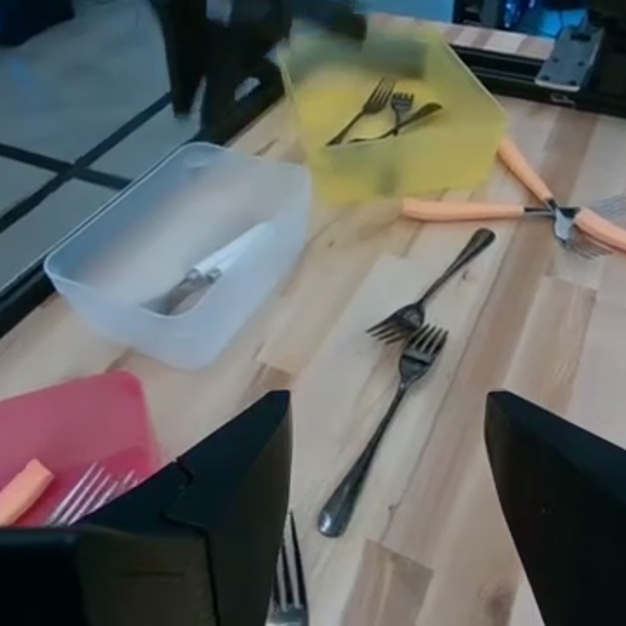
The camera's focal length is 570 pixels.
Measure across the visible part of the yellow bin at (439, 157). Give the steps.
Actual size ≈ 21.5 cm
Edge pixels: (297, 121), (492, 98)
Apparent size = √((492 - 297)² + (121 - 98)²) = 196 px
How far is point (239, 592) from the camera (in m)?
0.071
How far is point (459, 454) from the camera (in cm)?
35.5
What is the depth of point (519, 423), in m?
0.090
